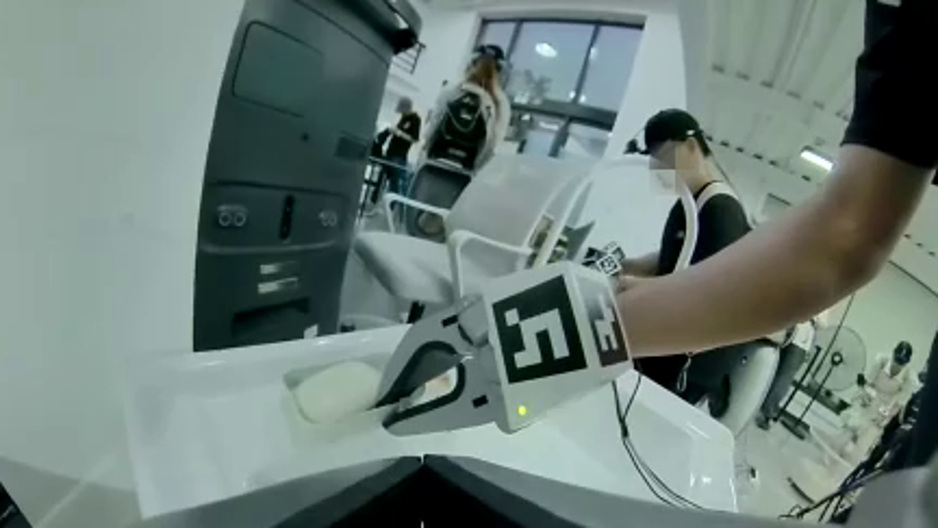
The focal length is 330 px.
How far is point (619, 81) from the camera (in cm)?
434.4
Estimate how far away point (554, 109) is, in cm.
515.2
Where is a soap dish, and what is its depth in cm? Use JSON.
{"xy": [339, 390], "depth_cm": 26.8}
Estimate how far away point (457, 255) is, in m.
0.826
